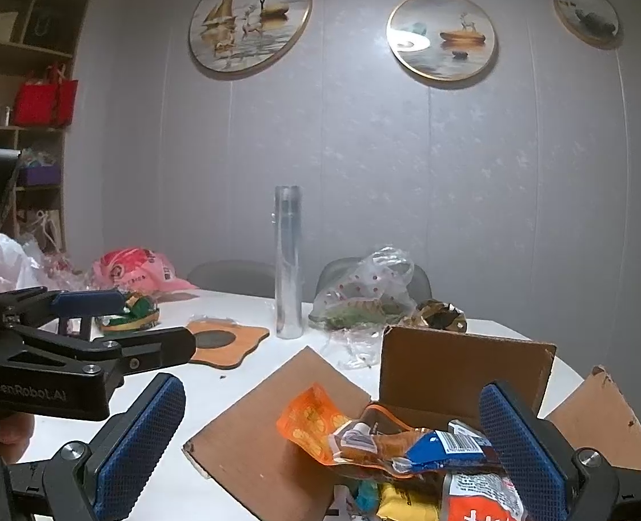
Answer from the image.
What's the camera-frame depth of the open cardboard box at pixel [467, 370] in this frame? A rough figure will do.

0.23 metres

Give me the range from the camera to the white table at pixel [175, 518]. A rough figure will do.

0.23 metres

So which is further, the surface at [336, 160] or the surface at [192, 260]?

The surface at [192, 260]

